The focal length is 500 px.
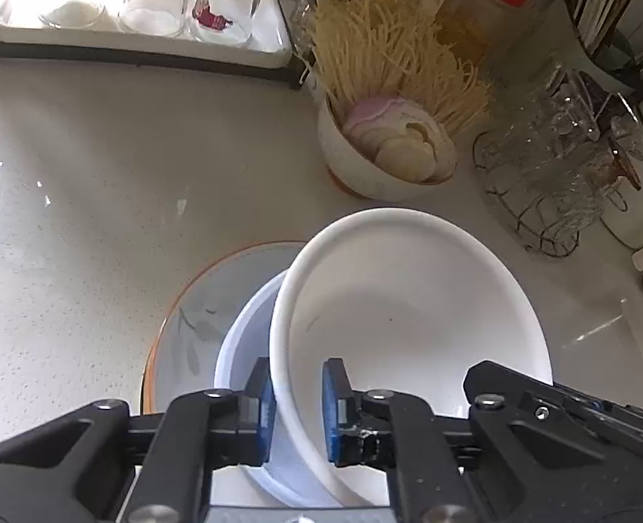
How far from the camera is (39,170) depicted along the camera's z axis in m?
0.295

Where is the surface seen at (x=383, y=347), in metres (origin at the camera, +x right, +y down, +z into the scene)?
(0.026, 0.035, 0.203)

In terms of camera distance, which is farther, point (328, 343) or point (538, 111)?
point (538, 111)

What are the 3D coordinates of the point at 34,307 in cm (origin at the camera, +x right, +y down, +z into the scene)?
(-16.5, 2.7, 25.5)

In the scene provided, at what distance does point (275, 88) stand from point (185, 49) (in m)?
0.091

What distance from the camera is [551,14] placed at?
0.532 m

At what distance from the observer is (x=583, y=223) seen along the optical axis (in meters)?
0.455

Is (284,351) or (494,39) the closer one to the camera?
(284,351)

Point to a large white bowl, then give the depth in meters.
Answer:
(411, 316), 0.205 meters

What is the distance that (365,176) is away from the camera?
1.160ft

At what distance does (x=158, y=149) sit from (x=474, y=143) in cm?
33.7

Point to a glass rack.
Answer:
[544,169]

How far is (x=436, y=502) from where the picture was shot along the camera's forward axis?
0.063 m

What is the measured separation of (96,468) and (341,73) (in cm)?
32.6

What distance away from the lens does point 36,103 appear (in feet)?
1.037

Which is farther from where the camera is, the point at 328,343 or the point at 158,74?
the point at 158,74

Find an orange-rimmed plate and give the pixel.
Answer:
(198, 316)

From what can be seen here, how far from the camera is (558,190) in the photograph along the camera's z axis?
0.442 meters

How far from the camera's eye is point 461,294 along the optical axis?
7.84 inches

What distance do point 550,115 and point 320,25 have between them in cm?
23.7
